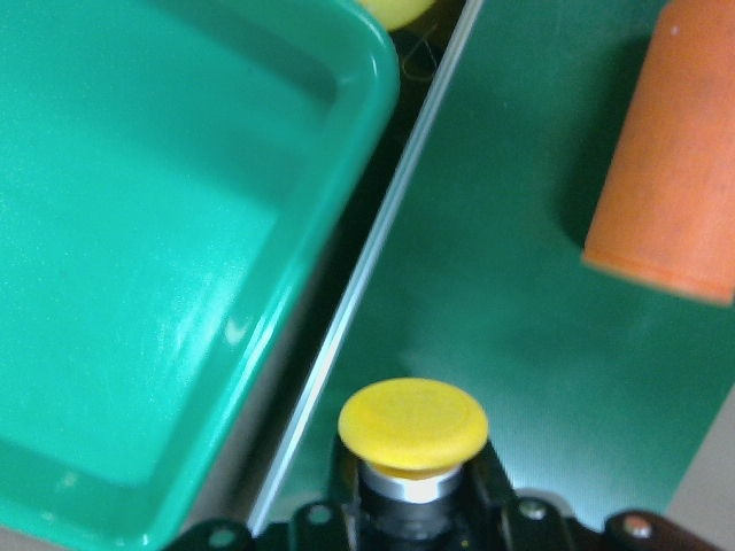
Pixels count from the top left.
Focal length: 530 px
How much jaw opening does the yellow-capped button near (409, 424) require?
4.0 centimetres
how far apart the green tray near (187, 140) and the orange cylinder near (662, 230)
17.9 centimetres
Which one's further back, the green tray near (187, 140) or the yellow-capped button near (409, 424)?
the green tray
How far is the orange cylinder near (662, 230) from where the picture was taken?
15.5 centimetres
